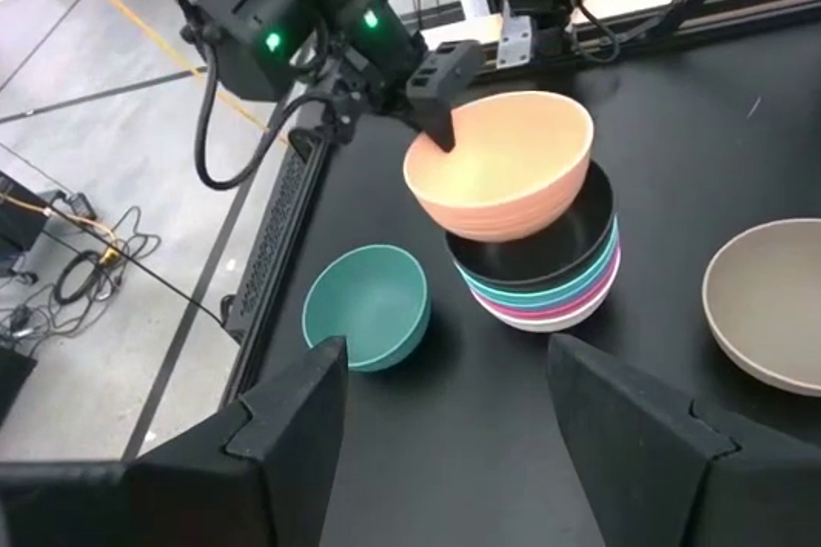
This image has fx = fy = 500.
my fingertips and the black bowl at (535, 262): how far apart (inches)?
12.2 inches
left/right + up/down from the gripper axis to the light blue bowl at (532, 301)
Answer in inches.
right: 3.8 inches; down: 4.3 inches
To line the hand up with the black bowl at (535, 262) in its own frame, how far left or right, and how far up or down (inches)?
right: 3.7 inches; down: 2.9 inches
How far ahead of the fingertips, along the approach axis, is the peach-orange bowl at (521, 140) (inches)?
13.6 inches
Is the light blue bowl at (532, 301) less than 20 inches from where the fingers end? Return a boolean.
true
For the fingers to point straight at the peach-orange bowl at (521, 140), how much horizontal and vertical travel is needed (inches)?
right: 3.5 inches; up: 0.7 inches
